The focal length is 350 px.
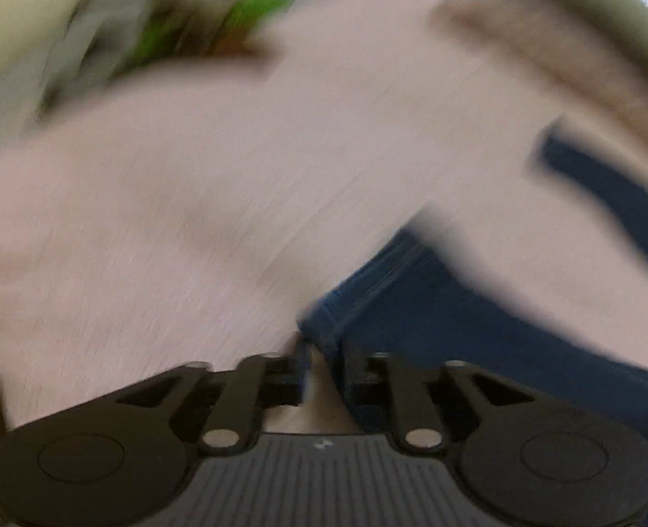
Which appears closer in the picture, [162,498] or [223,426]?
[162,498]

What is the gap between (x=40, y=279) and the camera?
6.74 inches

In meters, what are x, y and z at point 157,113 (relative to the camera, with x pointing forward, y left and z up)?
(0.274, 0.153, 0.138)

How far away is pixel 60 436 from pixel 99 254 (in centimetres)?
16.9

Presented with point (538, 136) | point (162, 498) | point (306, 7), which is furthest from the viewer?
point (306, 7)

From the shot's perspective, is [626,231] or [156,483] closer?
[156,483]

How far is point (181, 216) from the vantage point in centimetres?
21.3

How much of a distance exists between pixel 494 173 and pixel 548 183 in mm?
67

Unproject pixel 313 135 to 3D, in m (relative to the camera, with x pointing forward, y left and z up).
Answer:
(0.273, 0.009, 0.105)

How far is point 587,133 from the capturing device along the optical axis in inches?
14.44

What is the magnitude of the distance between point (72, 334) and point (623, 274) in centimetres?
41.8

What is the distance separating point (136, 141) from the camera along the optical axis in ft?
0.813

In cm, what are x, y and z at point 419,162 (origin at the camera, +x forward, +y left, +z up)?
(27.0, -7.7, 8.3)

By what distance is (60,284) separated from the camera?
0.568 feet

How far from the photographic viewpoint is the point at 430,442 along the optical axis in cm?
6.0

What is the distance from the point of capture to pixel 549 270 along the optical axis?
220 mm

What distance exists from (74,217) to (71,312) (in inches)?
3.08

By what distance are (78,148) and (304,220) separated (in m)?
0.213

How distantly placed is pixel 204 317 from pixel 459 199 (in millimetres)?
198

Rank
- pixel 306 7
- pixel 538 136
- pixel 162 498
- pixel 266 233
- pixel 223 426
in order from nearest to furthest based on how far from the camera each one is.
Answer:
pixel 162 498 < pixel 223 426 < pixel 266 233 < pixel 538 136 < pixel 306 7

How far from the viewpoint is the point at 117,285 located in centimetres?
18.1

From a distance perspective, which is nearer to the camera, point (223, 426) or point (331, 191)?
point (223, 426)

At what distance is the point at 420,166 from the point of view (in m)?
0.266
